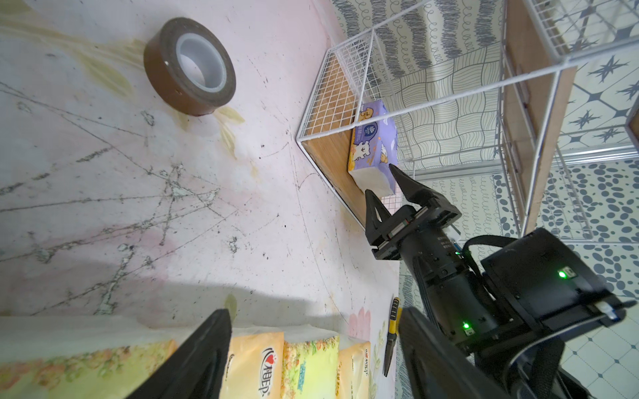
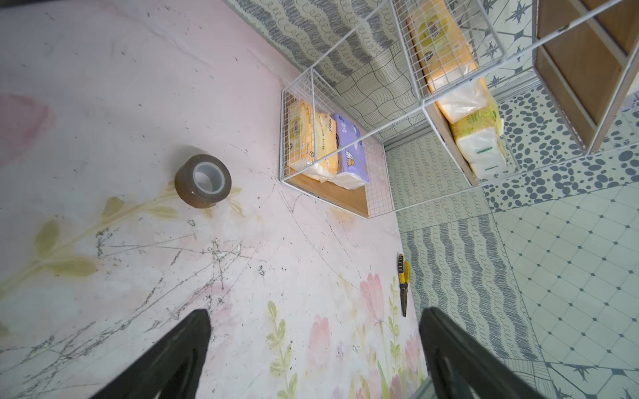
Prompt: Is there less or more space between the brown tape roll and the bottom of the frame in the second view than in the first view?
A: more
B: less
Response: B

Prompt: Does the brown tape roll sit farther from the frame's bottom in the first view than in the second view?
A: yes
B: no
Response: A

